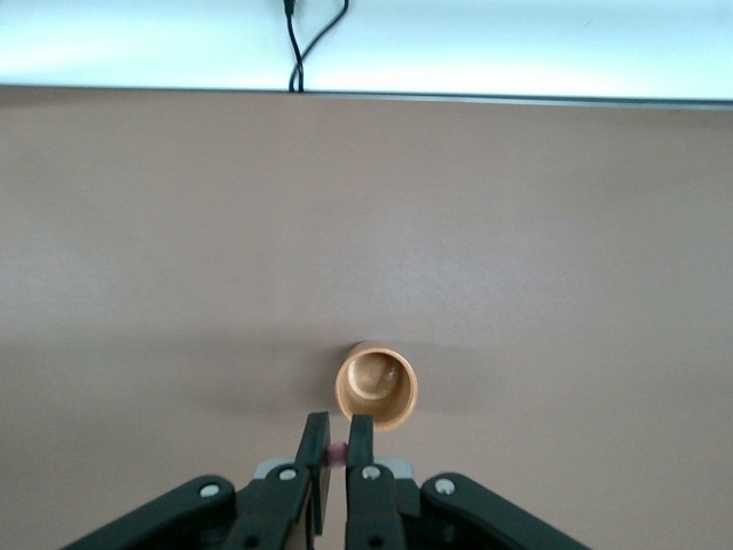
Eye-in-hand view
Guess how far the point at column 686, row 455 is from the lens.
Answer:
It's 0.552 m away.
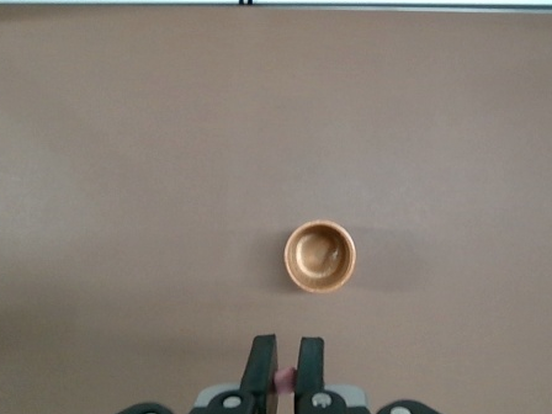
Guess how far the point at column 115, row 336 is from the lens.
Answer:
It's 0.677 m away.
